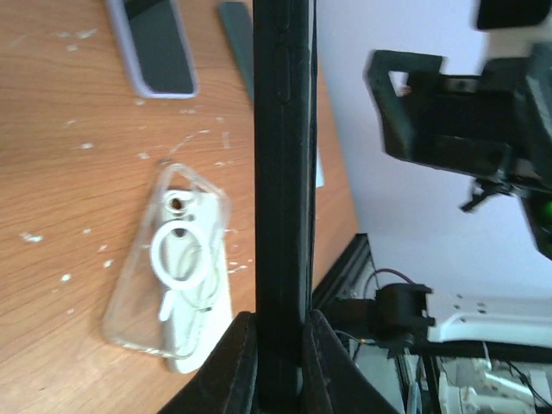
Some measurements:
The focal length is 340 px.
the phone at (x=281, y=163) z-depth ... 0.074 metres
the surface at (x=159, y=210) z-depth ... 0.271 metres
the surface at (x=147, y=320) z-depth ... 0.255 metres
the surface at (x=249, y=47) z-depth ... 0.445 metres
